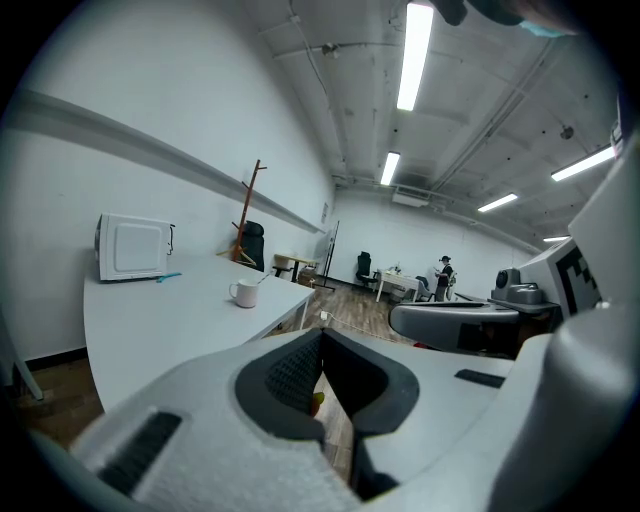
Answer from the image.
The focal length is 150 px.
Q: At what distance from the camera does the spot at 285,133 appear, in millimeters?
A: Close to 1685 millimeters.
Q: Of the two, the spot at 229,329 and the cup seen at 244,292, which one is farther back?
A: The cup seen at 244,292 is more distant.
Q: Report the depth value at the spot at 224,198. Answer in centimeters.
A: I'd estimate 132.8 centimeters.
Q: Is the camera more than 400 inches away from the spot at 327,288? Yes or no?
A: No
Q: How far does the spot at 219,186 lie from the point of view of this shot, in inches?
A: Estimated at 48.2 inches.
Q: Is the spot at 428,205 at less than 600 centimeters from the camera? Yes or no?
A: Yes
